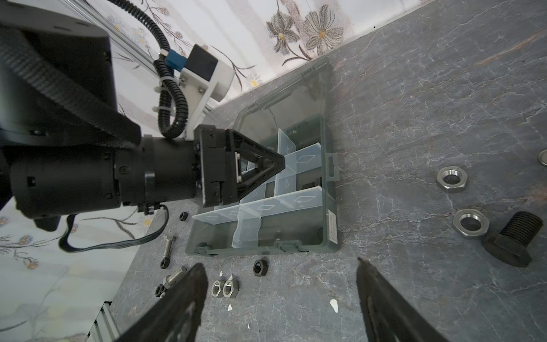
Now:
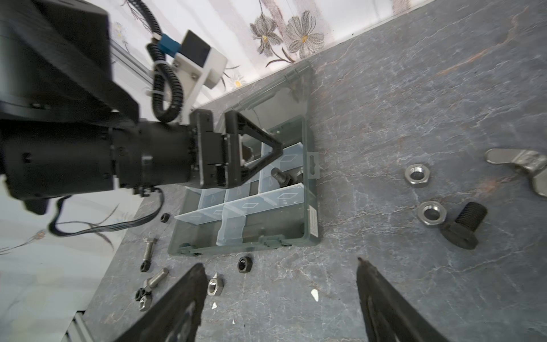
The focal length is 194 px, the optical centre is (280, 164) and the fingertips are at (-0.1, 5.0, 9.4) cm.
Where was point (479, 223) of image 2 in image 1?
[532, 236]
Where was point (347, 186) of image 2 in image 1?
[369, 189]
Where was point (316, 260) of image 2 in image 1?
[336, 268]
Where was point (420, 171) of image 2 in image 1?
[455, 174]
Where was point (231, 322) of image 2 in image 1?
[246, 326]
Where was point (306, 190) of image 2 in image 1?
[325, 194]
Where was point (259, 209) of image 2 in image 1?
[276, 211]
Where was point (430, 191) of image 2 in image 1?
[467, 197]
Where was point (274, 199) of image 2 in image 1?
[290, 202]
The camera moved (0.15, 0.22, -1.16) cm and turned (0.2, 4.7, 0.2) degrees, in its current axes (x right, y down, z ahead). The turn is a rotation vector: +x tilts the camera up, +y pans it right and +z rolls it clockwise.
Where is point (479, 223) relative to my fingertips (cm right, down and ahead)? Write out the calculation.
In image 1: (532, 236)
Lens distortion: small
Without the rotation = (532, 236) rotated by (-0.2, -4.7, -0.2) degrees = (494, 229)
Parallax in x = 494 − 479 = 15 px
Pixels from centre = 494 − 280 = 214 px
Depth = (focal length × move right − pixels from centre × move ahead) / parallax = (194 × 0.15 − 214 × (-1.16)) / 15 = (29.1 − (-248.24)) / 15 = 277.34 / 15 = 18.5 cm
Right of the camera ≈ 19.0 cm
Down from the camera ≈ 5.3 cm
Offset = (right, down, depth) − fingertips = (19.0, 5.3, 18.5) − (-0.1, 5.0, 9.4) = (19.1, 0.3, 9.1) cm
Between the fingers? no
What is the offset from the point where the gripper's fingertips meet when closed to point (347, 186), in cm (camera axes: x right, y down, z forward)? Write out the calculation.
In image 1: (369, 189)
Lens distortion: small
Without the rotation = (369, 189) rotated by (-0.2, -4.7, -0.2) degrees = (351, 189)
Parallax in x = 351 − 347 = 4 px, too small to triangulate
Depth by eye ≈ 27.8 cm
Right of the camera ≈ 9.5 cm
Down from the camera ≈ 3.0 cm
Offset = (right, down, depth) − fingertips = (9.5, 3.0, 27.8) − (-0.1, 5.0, 9.4) = (9.6, -2.0, 18.4) cm
Between the fingers? no
